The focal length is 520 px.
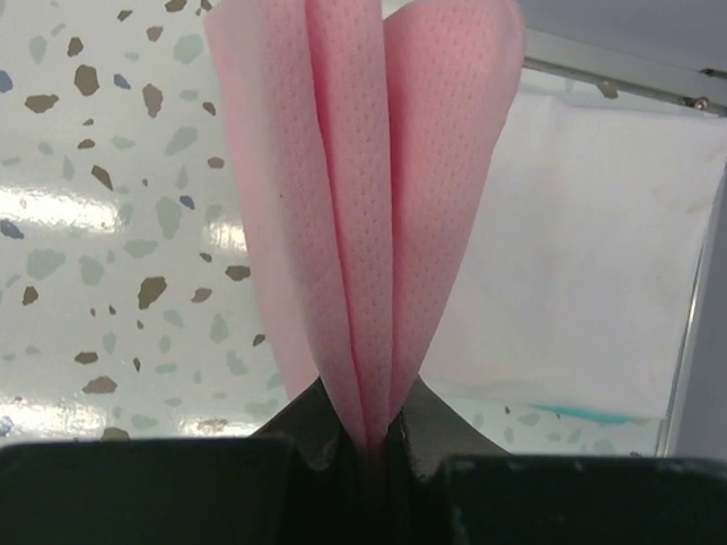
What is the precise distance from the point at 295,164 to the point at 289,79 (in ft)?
0.04

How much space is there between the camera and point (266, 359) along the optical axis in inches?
14.01

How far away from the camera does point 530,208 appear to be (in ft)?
1.03

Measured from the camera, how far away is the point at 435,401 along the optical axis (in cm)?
9.6

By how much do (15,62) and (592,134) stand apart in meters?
0.36

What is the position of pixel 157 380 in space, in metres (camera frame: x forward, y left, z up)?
(0.346, 0.138, -0.072)

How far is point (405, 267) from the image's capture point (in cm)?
8.7

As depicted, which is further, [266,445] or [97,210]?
[97,210]

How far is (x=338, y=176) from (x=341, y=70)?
1.5 centimetres

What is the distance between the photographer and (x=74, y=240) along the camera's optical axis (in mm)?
334

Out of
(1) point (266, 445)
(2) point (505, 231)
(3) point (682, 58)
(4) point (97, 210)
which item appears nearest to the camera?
(1) point (266, 445)

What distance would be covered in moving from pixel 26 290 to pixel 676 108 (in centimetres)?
48.6

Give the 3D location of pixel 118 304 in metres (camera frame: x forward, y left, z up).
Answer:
(0.340, 0.160, -0.021)

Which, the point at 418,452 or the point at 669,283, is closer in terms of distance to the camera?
the point at 418,452

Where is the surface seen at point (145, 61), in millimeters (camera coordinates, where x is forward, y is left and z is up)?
(336, 140, 135)

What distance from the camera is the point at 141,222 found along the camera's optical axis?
0.34 metres

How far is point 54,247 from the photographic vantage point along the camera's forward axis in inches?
13.10

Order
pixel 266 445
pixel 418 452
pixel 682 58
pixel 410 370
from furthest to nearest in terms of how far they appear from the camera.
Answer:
1. pixel 682 58
2. pixel 410 370
3. pixel 418 452
4. pixel 266 445

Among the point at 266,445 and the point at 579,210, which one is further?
the point at 579,210

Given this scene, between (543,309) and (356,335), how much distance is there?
10.16 inches

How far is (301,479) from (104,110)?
353mm

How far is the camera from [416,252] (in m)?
0.09

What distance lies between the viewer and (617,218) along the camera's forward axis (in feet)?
1.08
